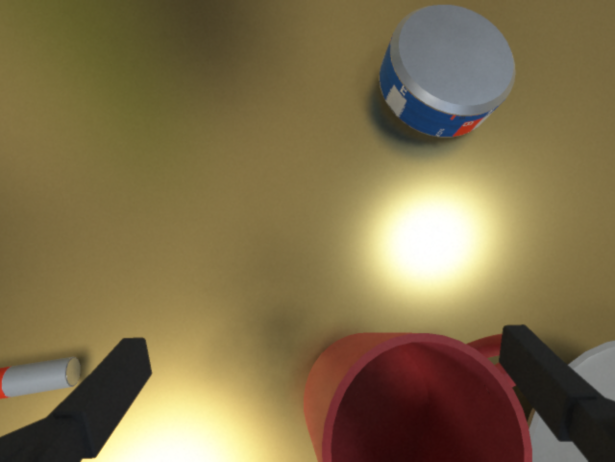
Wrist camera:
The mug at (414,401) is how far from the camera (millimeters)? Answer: 197 mm
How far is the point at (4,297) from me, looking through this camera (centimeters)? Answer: 19.9 cm
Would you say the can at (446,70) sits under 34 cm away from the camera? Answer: Yes
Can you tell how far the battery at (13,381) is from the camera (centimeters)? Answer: 17.7 cm
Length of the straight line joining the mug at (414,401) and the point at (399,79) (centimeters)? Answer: 19.1 cm
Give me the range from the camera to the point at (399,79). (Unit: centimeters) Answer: 22.2 cm
